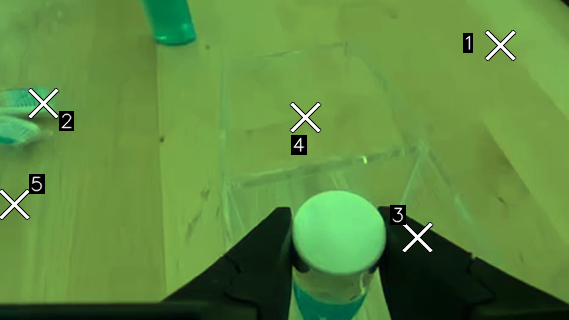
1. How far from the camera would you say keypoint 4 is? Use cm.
about 24.4 cm
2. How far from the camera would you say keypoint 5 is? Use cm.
about 22.5 cm
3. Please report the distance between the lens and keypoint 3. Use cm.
about 8.2 cm
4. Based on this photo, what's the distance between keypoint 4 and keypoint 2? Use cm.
about 16.5 cm
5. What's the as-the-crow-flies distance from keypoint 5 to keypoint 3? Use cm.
about 23.0 cm
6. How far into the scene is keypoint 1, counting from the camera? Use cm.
about 26.6 cm
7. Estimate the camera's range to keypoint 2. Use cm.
about 25.0 cm
